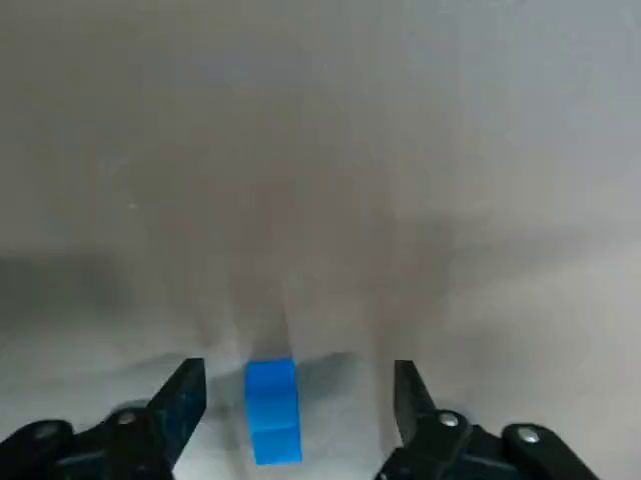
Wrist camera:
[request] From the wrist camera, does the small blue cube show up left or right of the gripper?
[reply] Left.
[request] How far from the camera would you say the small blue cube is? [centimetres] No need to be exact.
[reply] 15 cm.
